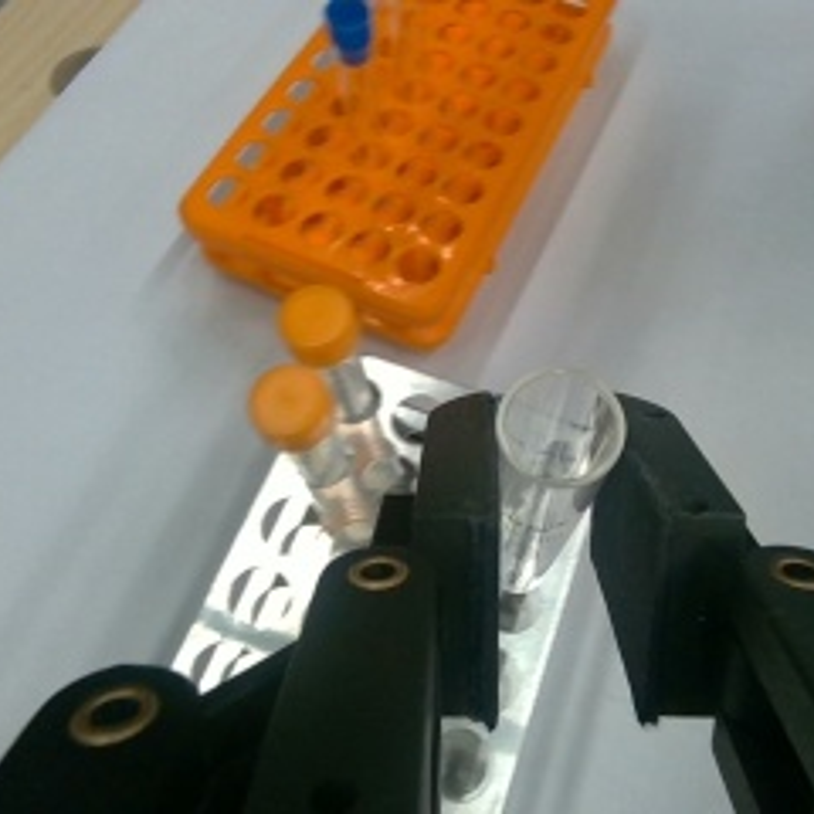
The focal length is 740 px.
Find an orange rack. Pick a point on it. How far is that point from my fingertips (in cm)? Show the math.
Where the fingertips would meet: pixel (541, 456), depth ≈ 11.4 cm
Orange rack: pixel (361, 195), depth ≈ 32.2 cm
Forward = object depth - fingertip depth = 32.2 - 11.4 = 20.8 cm
Right of the fingertips ≈ -6.1 cm
Down from the fingertips ≈ -10.0 cm
Distance = √(forward² + right² + down²) = √(20.8² + (-6.1)² + (-10.0)²) = 23.9 cm
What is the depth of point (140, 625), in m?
0.282
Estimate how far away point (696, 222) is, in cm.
37.7
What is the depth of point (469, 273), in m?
0.318
